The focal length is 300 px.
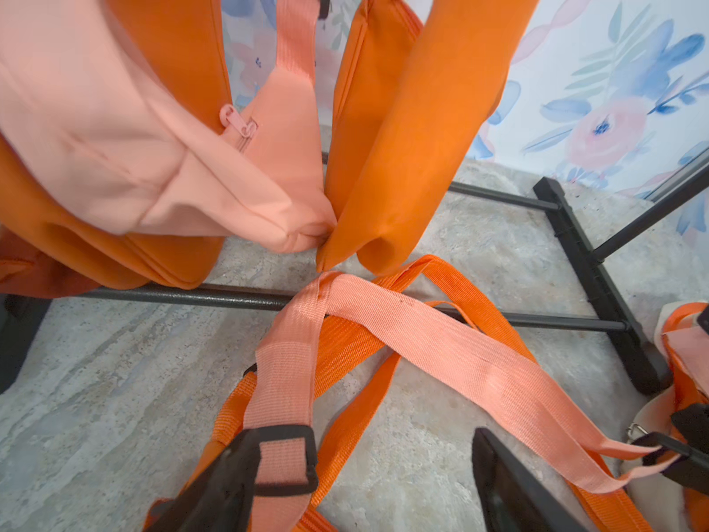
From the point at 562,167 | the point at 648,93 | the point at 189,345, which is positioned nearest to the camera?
the point at 189,345

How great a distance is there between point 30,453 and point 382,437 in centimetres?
21.3

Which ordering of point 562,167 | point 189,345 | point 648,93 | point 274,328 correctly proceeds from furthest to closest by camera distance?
1. point 562,167
2. point 648,93
3. point 189,345
4. point 274,328

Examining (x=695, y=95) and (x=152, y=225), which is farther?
(x=695, y=95)

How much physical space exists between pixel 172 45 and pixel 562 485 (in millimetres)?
442

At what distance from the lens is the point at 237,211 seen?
11.4cm

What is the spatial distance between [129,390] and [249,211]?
168mm

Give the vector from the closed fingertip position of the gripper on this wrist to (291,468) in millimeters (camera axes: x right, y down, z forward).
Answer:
(-34, 39, 48)

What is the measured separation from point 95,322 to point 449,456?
0.279 m

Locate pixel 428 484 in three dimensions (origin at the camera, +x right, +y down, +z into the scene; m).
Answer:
(0.055, 0.151, 0.215)

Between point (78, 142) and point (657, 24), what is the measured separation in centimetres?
62.6

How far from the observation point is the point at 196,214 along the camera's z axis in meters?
0.110

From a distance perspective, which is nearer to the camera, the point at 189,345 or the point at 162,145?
the point at 162,145

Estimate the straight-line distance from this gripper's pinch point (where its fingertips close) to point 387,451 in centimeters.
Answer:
15.0

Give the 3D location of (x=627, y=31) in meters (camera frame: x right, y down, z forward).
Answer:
(0.368, -0.295, 0.388)

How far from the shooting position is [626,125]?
49.2 centimetres

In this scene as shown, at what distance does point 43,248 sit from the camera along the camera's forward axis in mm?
121

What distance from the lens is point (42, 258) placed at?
0.513ft

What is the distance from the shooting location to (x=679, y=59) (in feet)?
1.368

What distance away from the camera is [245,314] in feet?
0.814

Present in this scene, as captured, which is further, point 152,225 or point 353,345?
point 353,345

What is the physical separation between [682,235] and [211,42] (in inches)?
34.16

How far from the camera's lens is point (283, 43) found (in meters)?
0.247

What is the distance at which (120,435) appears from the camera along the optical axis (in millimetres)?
189

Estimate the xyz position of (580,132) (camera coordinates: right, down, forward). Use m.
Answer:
(0.389, -0.214, 0.496)

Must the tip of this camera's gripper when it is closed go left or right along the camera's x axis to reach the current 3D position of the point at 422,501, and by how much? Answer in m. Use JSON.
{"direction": "right", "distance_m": 0.045}

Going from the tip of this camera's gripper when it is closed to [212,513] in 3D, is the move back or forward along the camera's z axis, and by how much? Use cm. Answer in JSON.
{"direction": "back", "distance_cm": 2.8}
